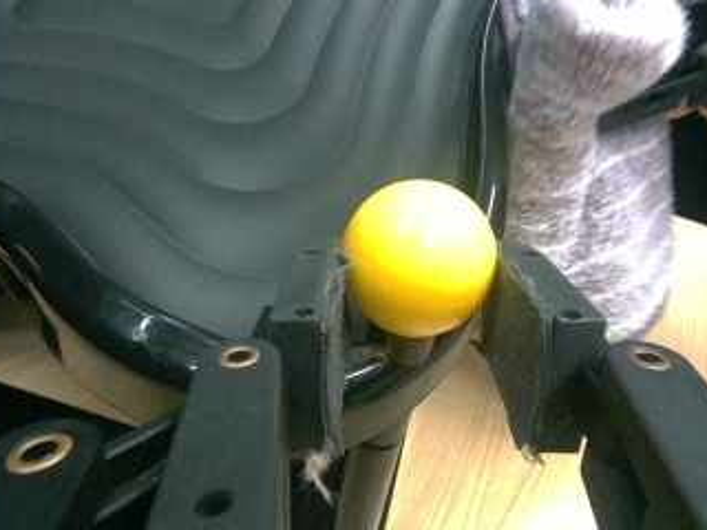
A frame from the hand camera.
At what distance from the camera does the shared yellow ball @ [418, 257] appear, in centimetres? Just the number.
8.3
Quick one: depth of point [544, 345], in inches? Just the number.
2.7
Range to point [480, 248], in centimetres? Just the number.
8.7
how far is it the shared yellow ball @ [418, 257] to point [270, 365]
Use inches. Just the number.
1.3
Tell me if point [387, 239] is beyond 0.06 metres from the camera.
yes
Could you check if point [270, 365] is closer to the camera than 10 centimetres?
yes
